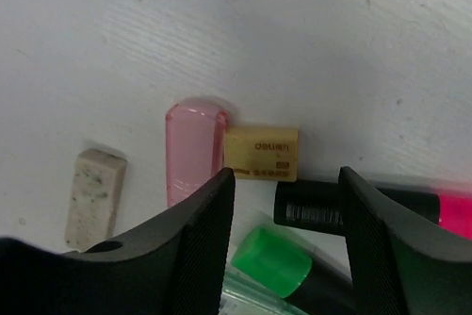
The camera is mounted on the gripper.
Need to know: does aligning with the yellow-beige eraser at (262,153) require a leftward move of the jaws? Yes
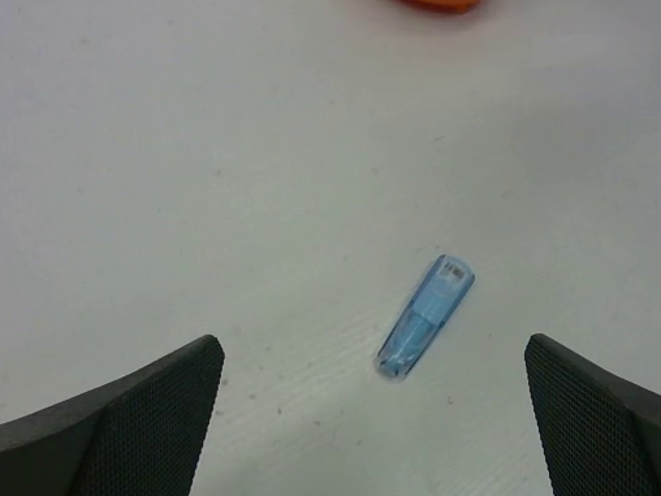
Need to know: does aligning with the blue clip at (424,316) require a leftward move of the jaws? No
